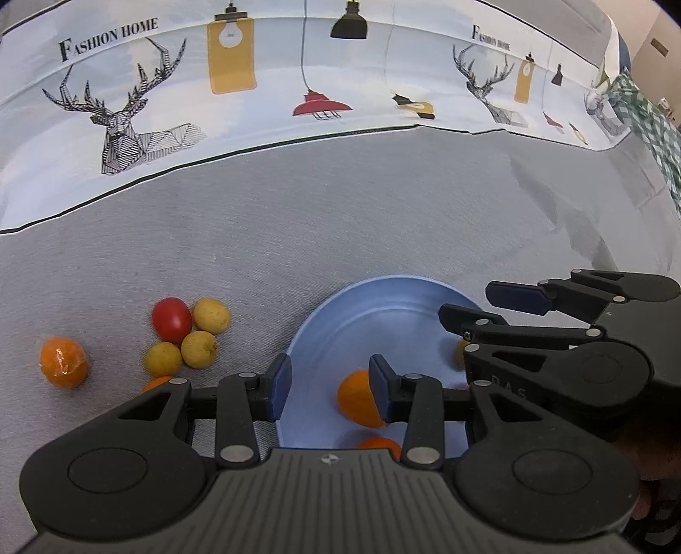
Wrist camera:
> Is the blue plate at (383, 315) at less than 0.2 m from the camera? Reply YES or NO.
NO.
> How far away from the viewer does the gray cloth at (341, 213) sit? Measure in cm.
Estimated at 28.9 cm.
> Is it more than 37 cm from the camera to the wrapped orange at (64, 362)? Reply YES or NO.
NO.
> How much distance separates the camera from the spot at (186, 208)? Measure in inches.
10.2 in.
